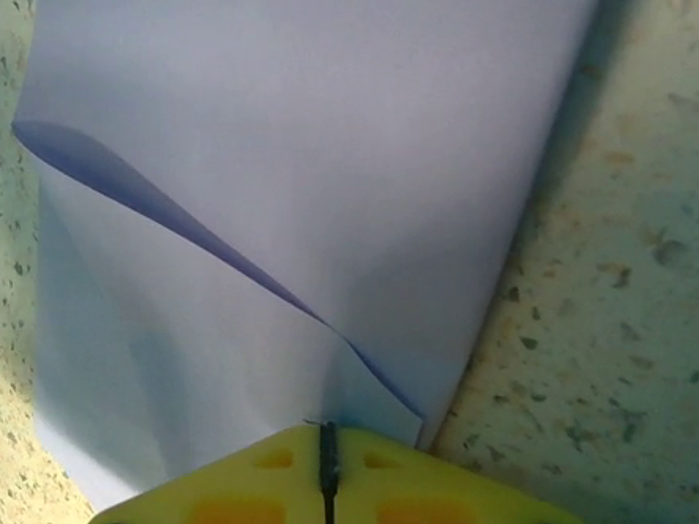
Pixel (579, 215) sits 6.4 centimetres from the camera.
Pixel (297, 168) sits 8.4 centimetres from the camera.
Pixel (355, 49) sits 7.3 centimetres from the camera.
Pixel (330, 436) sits 8.6 centimetres from the camera.
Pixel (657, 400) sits 6.5 centimetres from the camera.
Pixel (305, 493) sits 7.0 centimetres from the camera.
